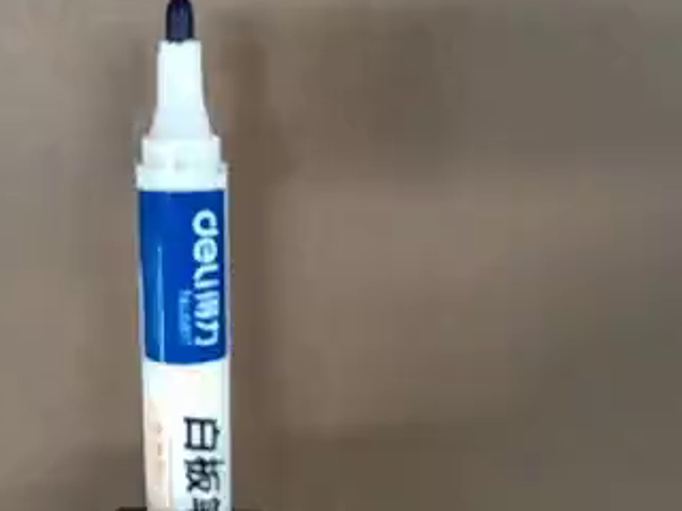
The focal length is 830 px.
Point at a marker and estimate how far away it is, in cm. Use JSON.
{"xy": [180, 175], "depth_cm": 12.2}
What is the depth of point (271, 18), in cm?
14.4
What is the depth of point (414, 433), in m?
0.163
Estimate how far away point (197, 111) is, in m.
0.124
